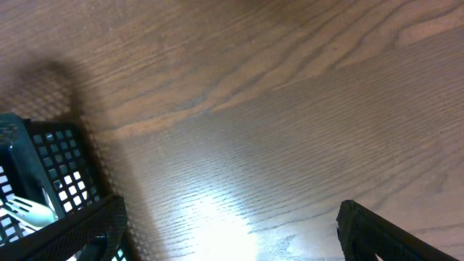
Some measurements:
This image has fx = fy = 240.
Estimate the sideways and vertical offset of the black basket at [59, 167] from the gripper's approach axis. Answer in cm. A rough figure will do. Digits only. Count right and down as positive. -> (-17, 6)
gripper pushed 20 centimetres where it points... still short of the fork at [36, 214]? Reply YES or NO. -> NO
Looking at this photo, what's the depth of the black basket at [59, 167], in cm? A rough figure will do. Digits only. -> 24
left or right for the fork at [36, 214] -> left
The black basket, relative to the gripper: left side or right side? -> left
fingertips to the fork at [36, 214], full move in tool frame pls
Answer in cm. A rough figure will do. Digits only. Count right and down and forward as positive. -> (-24, 14, 14)
